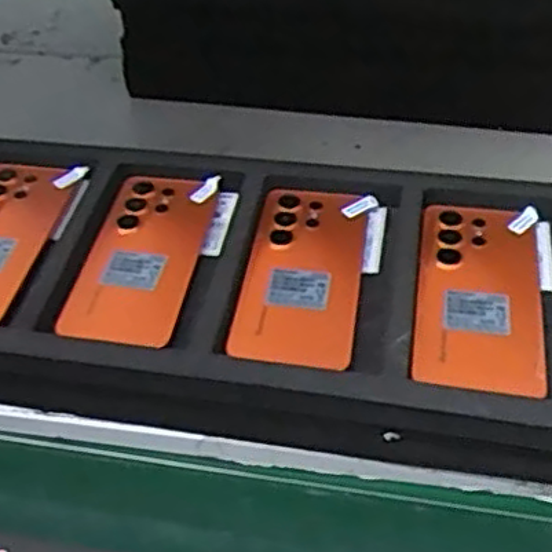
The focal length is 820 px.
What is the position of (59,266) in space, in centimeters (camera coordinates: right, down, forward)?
(-15.2, -0.7, 57.1)

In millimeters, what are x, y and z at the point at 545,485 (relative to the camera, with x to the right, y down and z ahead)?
(159, 124, 492)

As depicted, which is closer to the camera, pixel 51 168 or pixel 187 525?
pixel 187 525

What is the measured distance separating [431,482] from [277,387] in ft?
0.391

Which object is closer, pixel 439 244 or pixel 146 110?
pixel 439 244

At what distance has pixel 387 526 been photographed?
0.484m

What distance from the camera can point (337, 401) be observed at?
47.4 cm

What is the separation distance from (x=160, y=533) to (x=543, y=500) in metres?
0.232

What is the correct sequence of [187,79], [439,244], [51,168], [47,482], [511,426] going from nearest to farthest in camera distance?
[511,426]
[47,482]
[439,244]
[51,168]
[187,79]

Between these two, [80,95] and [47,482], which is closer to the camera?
[47,482]

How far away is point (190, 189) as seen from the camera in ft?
2.043

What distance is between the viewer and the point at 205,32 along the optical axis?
0.798 m

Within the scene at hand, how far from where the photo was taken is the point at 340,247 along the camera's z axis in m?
0.578

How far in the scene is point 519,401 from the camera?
1.513ft

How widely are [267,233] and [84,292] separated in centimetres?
13.5

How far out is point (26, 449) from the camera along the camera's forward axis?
53.4cm

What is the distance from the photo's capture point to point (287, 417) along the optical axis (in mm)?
499

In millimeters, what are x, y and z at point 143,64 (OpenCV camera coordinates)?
(-131, -211, 814)

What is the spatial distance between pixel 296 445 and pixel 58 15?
659mm

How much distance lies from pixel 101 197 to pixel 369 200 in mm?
202

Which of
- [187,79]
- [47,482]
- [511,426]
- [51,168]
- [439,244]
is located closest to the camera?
[511,426]

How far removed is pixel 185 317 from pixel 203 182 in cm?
13.4

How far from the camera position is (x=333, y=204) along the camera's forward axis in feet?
1.991
